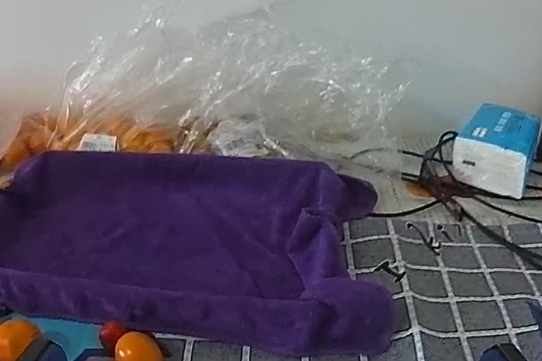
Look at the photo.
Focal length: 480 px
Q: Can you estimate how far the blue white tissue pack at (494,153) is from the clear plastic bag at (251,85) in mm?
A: 291 mm.
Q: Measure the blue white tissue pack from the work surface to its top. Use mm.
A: 58 mm.
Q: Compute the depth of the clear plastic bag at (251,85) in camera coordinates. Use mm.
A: 559 mm.
